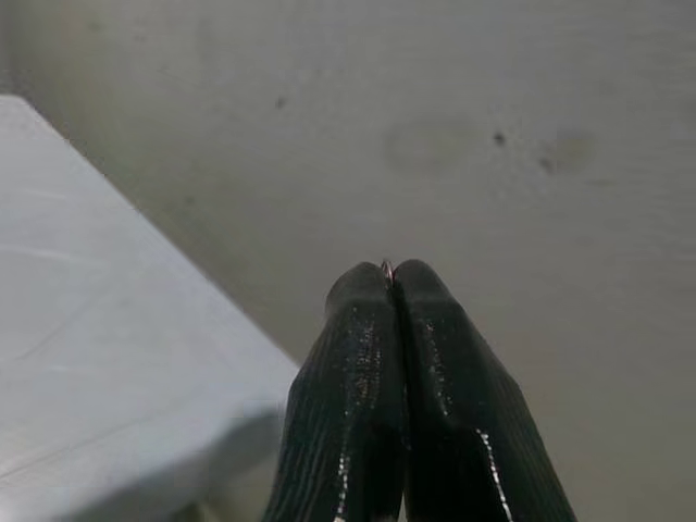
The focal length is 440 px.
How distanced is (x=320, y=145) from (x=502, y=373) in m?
0.390

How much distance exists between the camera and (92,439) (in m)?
0.197

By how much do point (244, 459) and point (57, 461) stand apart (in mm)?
78

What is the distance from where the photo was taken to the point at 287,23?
1.428 feet

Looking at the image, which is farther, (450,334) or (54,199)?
(54,199)

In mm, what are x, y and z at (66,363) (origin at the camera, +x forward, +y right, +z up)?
(232, -146, -58)

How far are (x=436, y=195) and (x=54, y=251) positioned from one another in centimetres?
28.5

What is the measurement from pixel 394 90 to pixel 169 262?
221 millimetres

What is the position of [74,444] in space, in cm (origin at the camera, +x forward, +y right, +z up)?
(19.4, -11.9, -8.3)

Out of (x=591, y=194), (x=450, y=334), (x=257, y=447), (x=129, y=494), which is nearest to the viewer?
(x=450, y=334)

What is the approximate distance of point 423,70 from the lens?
1.091ft

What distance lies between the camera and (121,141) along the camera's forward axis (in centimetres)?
88.1

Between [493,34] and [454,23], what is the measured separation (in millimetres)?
33

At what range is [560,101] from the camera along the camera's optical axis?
10.41 inches

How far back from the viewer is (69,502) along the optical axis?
0.564ft

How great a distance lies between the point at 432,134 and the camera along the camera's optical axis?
1.102 ft

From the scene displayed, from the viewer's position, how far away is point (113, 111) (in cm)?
88.1

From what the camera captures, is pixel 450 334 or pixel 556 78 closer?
pixel 450 334

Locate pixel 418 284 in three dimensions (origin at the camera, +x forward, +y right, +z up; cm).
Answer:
(8.3, 1.3, -0.6)

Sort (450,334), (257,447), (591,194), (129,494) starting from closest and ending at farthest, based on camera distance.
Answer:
(450,334) < (129,494) < (257,447) < (591,194)

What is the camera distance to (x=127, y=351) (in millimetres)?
246

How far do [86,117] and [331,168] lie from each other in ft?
2.652
